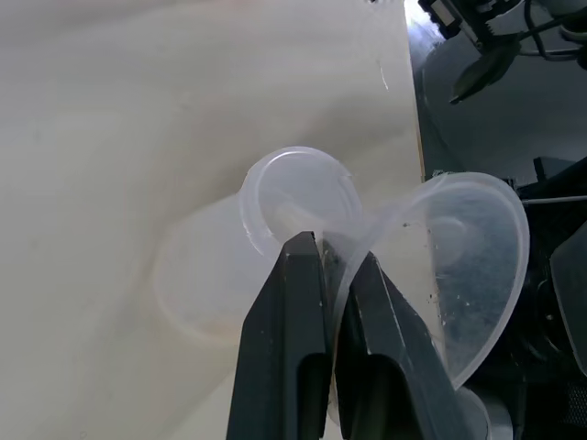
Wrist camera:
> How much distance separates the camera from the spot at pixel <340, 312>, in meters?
Roughly 0.069 meters
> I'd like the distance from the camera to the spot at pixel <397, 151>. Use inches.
Roughly 13.4 inches
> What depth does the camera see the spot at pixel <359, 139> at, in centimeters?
Roughly 32.5 centimeters
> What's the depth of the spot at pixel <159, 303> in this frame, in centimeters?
Roughly 21.3 centimeters
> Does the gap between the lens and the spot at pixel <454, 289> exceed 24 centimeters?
No
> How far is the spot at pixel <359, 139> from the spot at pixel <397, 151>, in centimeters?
Roughly 4.3 centimeters
